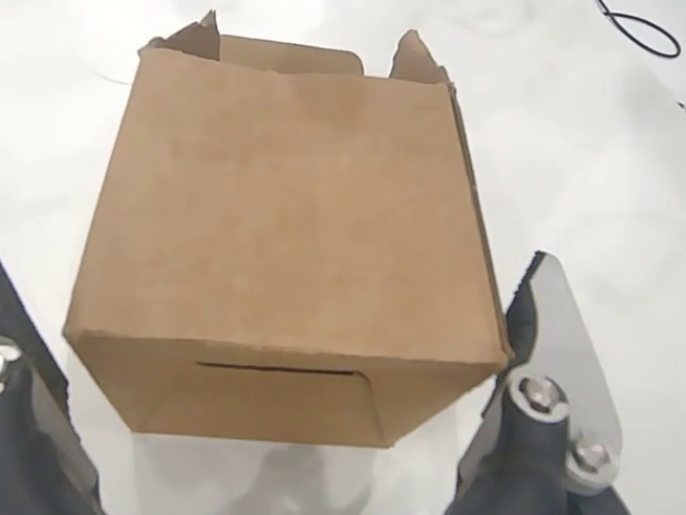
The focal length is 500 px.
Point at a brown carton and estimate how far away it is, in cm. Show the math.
Location: (287, 261)
Edges: (94, 217), (485, 244)
Size in pixels = sqrt((485 - 94)^2 + (244 - 217)^2) = 392 px
Physical size: about 7.7 cm
Distance = focal length * physical size / size in pixels = 500 * 7.7 / 392 = 9.8 cm
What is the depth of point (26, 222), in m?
0.190
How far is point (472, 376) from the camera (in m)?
0.091
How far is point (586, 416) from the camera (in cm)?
8.3
